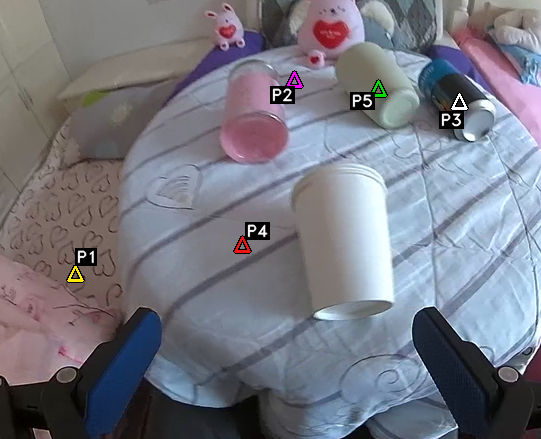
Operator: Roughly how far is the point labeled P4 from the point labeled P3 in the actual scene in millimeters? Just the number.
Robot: 287
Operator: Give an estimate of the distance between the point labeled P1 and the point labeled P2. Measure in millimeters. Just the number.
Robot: 821
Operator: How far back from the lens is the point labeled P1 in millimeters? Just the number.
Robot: 786
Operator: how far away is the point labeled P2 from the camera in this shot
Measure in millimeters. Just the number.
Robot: 424
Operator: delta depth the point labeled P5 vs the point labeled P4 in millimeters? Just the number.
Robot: 47
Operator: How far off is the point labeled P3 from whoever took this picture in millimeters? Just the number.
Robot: 281
